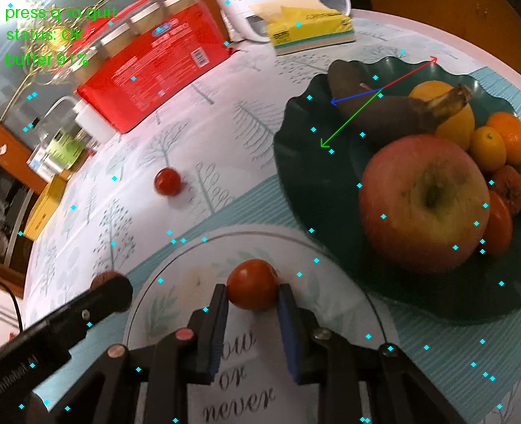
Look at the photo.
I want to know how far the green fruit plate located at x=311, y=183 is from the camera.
13.7 cm.
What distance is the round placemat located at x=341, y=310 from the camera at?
11.1 cm.
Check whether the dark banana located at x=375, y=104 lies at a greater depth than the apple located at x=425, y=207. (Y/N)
Y.
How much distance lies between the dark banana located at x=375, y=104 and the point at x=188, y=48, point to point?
38.4 cm.
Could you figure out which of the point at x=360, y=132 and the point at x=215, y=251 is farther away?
The point at x=215, y=251.
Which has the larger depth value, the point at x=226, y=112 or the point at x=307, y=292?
The point at x=226, y=112.
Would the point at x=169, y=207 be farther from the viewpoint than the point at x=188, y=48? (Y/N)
N.
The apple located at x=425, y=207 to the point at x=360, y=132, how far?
8.1 cm.
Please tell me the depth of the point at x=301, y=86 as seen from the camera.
23.6 cm.
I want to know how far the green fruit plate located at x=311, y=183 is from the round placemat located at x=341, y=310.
7.7 cm.
